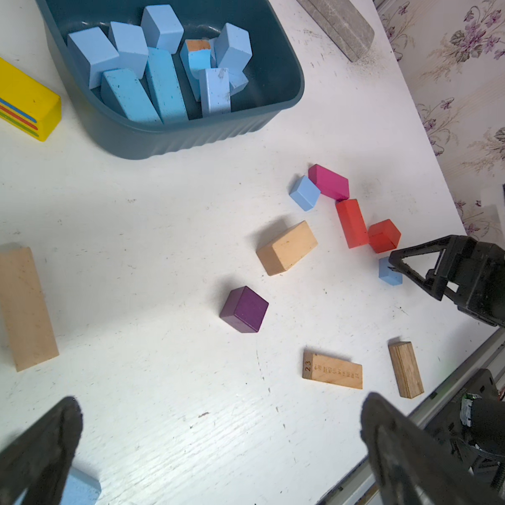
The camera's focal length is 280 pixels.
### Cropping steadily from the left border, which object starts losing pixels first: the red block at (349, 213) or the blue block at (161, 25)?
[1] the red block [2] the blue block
2

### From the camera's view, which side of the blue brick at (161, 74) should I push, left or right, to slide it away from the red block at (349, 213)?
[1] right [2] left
1

